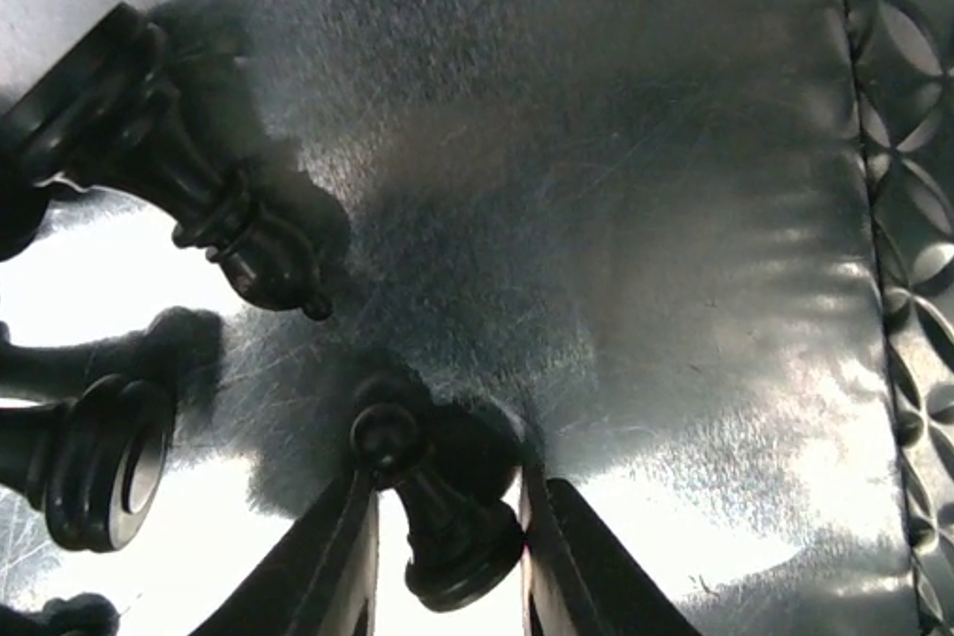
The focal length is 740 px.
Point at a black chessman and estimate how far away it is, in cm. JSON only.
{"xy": [98, 121], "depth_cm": 6.6}
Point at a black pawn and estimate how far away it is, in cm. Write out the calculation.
Pixel: (468, 542)
Opposite edges: (351, 440), (495, 584)
Size in the image = √((495 − 351)² + (584 − 440)²) = 204 px
Real size ≈ 2.5 cm
Distance = focal length × real size / size in the image = 740 × 2.5 / 204 = 9.1 cm
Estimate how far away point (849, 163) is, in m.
0.089
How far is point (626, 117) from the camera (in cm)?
8.6
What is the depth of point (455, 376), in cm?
9.4
